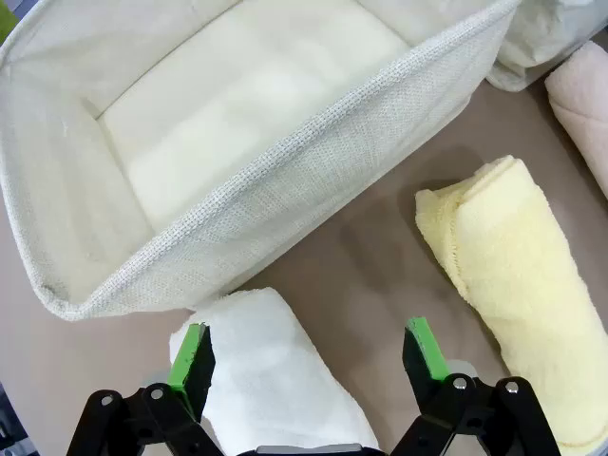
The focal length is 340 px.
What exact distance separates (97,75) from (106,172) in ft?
0.30

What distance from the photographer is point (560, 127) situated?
0.747 ft

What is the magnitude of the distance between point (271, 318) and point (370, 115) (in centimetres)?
13.4

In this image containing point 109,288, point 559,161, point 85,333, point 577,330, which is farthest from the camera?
point 85,333

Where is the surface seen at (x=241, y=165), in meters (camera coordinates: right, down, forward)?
(-0.046, -0.050, 0.252)

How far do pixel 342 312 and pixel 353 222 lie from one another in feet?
0.21

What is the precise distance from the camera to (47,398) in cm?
25.9

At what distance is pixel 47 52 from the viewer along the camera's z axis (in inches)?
7.26

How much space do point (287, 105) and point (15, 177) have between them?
0.643 ft

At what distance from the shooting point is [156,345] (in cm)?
25.0

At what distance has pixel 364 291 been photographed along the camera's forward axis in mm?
235

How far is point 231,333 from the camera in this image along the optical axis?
19.2 cm

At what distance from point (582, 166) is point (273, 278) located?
276 millimetres

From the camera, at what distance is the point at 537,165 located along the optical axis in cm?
22.8

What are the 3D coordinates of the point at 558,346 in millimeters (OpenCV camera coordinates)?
(144, 64, 149)

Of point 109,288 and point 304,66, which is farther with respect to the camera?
point 304,66

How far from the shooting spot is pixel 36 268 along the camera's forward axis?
122mm

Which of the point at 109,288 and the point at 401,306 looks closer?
the point at 109,288

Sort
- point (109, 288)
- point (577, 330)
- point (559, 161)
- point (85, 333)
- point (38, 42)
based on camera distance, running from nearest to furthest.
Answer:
point (109, 288)
point (577, 330)
point (38, 42)
point (559, 161)
point (85, 333)

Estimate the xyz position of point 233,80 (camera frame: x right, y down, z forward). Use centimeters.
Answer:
(-5.8, -12.6, 26.0)

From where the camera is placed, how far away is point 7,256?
0.28 metres

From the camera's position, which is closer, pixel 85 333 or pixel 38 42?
pixel 38 42

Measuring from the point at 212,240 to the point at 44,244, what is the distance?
9.4 cm
